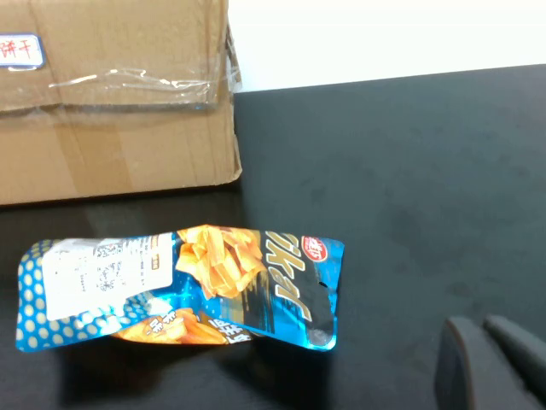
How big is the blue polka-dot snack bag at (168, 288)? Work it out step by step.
Actual size ≈ 21.6 cm
Opposite edges: (18, 289), (336, 287)
Apparent size = √((336 − 18)² + (289 − 287)²) = 318 px
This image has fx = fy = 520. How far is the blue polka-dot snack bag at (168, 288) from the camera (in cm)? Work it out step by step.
Distance = focal length × actual size ÷ apparent size = 520 × 21.6 ÷ 318 = 35.3 cm
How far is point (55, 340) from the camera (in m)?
0.336
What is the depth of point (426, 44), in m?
0.627
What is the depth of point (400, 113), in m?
0.577
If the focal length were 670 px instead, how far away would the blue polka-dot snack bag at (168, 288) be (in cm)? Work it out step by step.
Distance = focal length × actual size ÷ apparent size = 670 × 21.6 ÷ 318 = 45.5 cm
